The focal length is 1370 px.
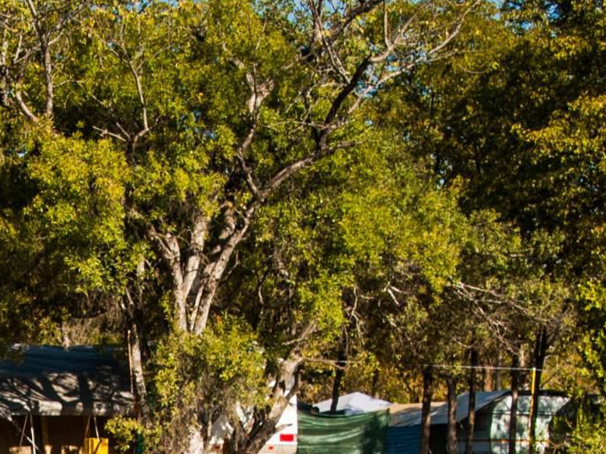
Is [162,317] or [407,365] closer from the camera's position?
[162,317]

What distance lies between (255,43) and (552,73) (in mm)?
7670

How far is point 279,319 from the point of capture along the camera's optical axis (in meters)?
18.2

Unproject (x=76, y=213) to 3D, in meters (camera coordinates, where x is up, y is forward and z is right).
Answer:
(0.15, 15.42, -2.57)

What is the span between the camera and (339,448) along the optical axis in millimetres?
26983

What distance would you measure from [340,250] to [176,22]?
11.4 ft

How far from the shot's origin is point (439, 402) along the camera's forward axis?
38.2 meters

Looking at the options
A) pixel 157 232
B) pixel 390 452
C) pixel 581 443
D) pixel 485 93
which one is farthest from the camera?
pixel 390 452

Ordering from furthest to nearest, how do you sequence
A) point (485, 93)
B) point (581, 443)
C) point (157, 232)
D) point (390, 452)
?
1. point (390, 452)
2. point (485, 93)
3. point (581, 443)
4. point (157, 232)

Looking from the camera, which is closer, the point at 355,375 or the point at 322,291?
the point at 322,291

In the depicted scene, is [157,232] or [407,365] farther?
[407,365]

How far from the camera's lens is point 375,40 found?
18493 mm

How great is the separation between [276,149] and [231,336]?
8.93ft

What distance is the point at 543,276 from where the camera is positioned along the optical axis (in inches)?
960

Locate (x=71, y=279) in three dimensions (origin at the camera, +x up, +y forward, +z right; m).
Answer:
(-0.64, 16.52, -2.81)

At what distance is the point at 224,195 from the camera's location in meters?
17.3

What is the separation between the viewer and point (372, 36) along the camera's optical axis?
1844 centimetres

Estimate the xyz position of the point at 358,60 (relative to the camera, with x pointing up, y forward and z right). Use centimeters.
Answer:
(210, 1731, 69)

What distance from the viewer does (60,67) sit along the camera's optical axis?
56.7 ft

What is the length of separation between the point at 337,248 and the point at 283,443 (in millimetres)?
8765

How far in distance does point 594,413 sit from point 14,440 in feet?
27.2

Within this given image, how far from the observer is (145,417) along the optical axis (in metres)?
16.6

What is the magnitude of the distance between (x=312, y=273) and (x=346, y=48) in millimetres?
2859
